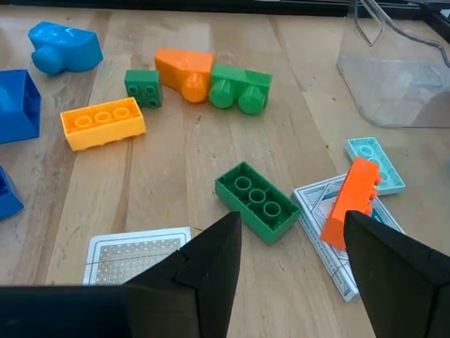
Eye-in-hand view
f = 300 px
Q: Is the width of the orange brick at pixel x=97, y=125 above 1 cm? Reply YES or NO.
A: YES
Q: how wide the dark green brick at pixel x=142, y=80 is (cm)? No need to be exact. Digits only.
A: 3
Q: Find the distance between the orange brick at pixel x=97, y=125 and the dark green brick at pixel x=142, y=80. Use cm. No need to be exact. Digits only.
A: 6
